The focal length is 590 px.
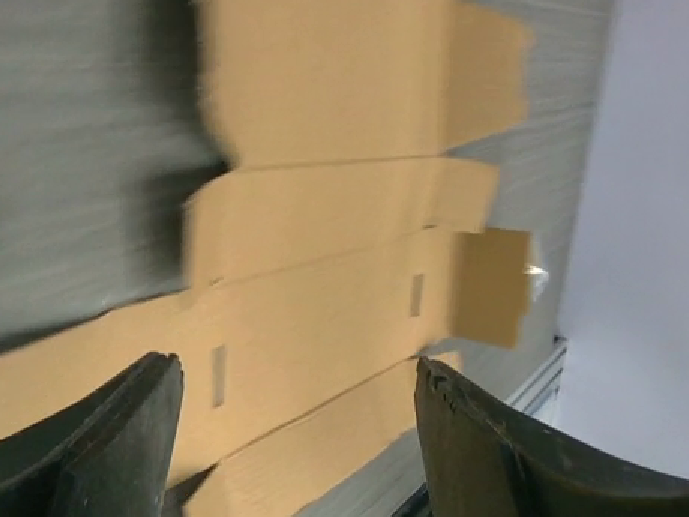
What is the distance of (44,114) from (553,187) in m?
0.509

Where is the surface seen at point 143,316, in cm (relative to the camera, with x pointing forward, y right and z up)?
(22.0, -7.7, -2.2)

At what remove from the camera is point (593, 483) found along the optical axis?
6.8cm

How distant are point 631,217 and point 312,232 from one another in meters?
0.529

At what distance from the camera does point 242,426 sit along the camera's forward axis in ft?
0.928

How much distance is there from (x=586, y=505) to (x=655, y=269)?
0.717 metres

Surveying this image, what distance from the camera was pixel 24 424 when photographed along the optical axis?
0.188 meters

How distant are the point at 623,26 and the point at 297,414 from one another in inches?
22.39

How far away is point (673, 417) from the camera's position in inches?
28.56

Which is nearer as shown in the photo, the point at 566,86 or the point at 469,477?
the point at 469,477

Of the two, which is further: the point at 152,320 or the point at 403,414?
the point at 403,414

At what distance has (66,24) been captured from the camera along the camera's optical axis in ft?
0.577

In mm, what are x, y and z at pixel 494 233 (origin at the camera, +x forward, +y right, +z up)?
(421, 104, 17)

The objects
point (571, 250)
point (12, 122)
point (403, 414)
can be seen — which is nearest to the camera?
point (12, 122)

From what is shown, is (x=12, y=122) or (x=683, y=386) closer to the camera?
(x=12, y=122)

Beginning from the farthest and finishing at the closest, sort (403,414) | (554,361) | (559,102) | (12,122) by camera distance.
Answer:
1. (554,361)
2. (559,102)
3. (403,414)
4. (12,122)

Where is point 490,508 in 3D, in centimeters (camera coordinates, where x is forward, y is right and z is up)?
(9.0, 2.3, -3.9)

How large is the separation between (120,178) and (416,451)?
0.351 m

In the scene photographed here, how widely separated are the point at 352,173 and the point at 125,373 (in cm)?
20.9

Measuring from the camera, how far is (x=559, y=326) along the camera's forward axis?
759 mm

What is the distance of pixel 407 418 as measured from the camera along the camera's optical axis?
42.9cm

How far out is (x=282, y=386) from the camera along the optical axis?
0.303 metres

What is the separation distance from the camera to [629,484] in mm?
67
